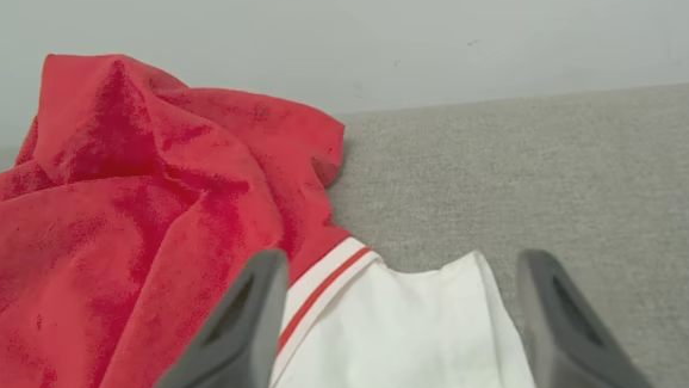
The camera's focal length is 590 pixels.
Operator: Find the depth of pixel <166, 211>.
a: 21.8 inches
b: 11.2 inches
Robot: b
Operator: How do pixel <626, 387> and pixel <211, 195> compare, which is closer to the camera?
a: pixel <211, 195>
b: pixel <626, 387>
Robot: b
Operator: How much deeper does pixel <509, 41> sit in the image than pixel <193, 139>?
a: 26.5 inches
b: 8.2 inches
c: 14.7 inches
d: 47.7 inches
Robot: b
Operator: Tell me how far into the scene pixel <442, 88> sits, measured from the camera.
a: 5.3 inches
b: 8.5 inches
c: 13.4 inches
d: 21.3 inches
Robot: d
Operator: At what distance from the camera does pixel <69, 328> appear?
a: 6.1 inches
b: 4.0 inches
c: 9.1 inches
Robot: c
